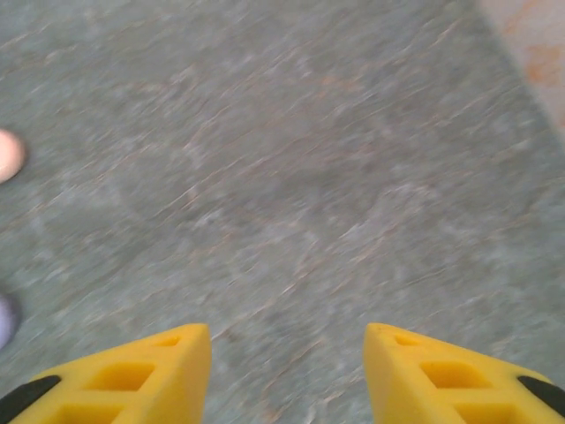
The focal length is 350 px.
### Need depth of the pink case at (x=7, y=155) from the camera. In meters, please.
0.298 m

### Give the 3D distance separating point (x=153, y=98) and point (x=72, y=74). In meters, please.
0.089 m

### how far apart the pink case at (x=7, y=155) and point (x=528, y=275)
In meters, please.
0.466 m

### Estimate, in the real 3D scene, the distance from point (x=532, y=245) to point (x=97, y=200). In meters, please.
0.391 m

